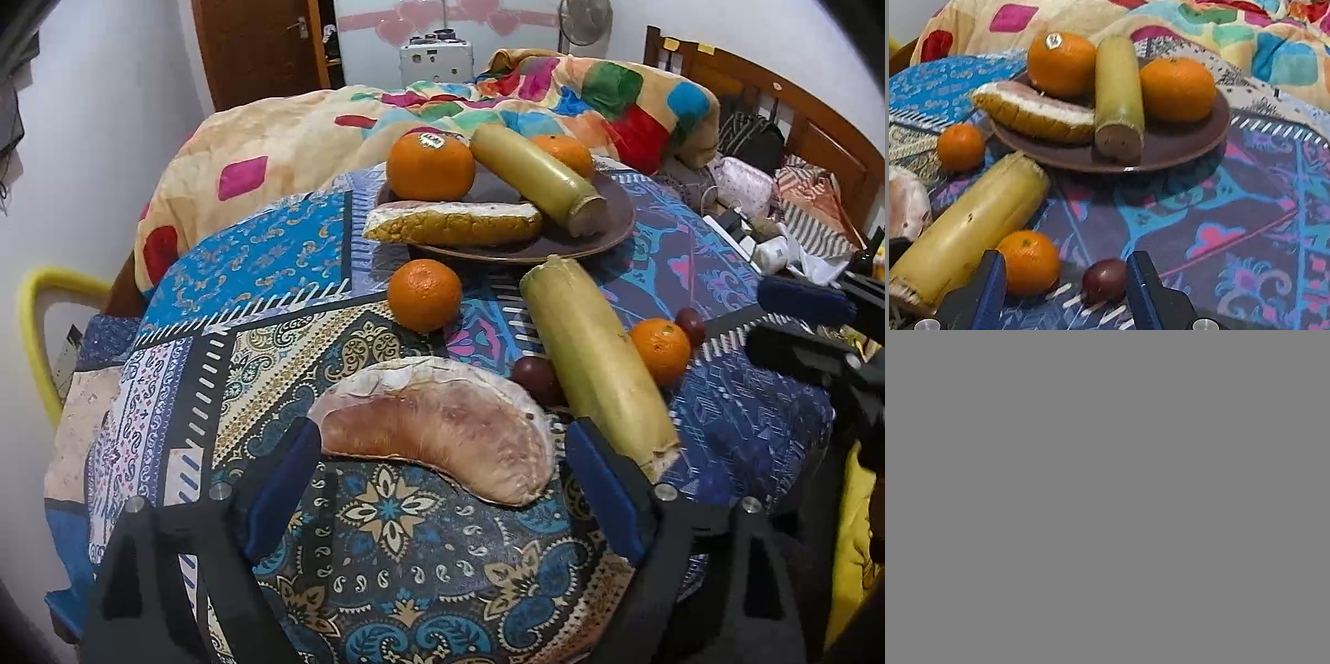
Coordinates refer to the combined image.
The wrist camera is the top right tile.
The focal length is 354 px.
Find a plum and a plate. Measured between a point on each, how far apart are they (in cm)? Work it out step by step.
Plum: at (1104, 280), depth ≈ 16.1 cm
Plate: at (1186, 152), depth ≈ 22.2 cm
Gap across the image ≈ 9.0 cm
Depth gap = 22.2 - 16.1 = 6.1 cm
Distance = sqrt(gap across the image^2 + depth gap^2) = sqrt(9.0^2 + 6.1^2) = 10.9 cm
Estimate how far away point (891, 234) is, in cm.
18.9
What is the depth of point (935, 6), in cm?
153.3
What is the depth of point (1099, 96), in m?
0.234
